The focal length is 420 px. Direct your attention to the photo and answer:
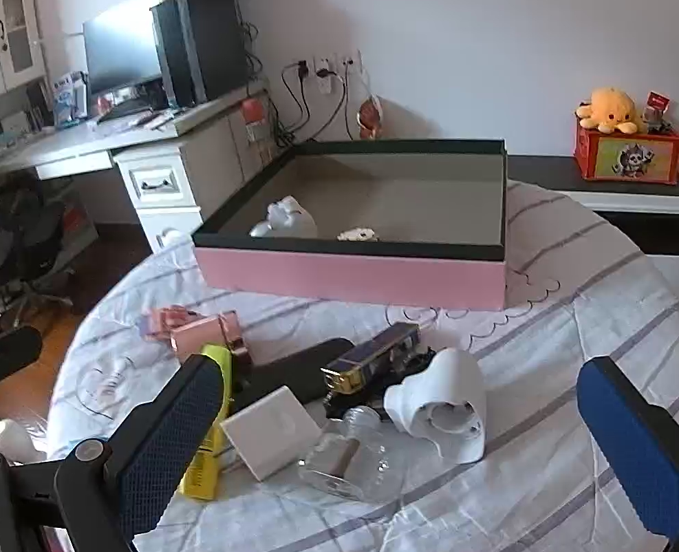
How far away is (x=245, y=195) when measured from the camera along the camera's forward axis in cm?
45.8

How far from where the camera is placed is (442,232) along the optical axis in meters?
0.408

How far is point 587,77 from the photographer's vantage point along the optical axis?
3.527 feet

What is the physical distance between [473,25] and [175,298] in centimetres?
121.5

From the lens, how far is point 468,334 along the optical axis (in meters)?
0.298

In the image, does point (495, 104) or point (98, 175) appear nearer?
point (495, 104)

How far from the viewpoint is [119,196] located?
82.91 inches

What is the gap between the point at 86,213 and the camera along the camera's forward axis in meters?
2.226

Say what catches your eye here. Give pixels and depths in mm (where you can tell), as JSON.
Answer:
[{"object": "clear glass bottle", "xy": [347, 457]}, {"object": "yellow plush octopus", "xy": [609, 109], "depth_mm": 953}, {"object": "red printed box", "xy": [629, 157], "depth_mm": 991}, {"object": "white plastic plug adapter", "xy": [447, 412]}, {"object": "white flat square block", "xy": [272, 429], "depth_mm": 239}]

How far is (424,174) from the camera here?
506mm

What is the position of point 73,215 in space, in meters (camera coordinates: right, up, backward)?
(-1.563, 0.310, -2.102)

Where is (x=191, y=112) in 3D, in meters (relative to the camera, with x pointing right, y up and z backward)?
(-0.447, 0.465, -1.130)

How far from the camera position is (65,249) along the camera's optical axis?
2.041 metres

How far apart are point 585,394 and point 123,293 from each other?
44.4 centimetres

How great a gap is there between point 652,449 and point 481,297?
9.99 inches

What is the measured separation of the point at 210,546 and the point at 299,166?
46.6 cm

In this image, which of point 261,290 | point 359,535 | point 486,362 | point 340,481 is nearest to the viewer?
point 359,535

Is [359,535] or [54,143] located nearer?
[359,535]
